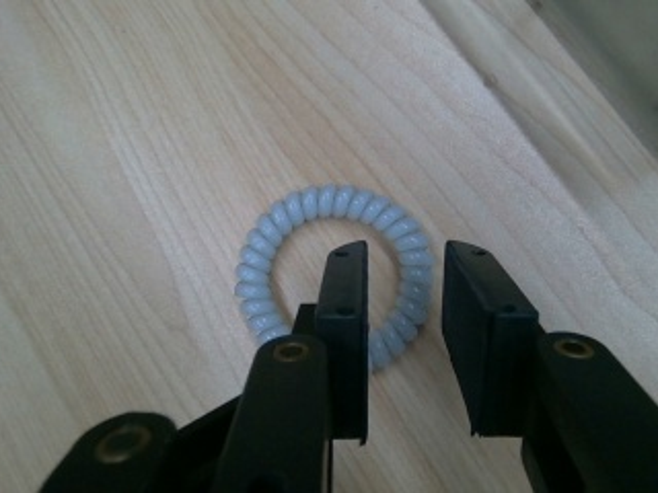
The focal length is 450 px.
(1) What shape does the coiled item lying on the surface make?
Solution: It makes a ring with an open middle.
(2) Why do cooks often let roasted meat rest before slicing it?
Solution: Resting helps the meat hold on to its juices when it is cut.
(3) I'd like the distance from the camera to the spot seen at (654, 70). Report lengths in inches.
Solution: about 3.8 inches
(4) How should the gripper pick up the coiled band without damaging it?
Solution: Close the jaws gently on one side of the band and lift slowly so the coils aren't overstretched.
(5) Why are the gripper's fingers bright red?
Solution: They aren't red; the gripper's fingers are black.
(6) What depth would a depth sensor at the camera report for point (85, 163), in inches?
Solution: about 5.4 inches
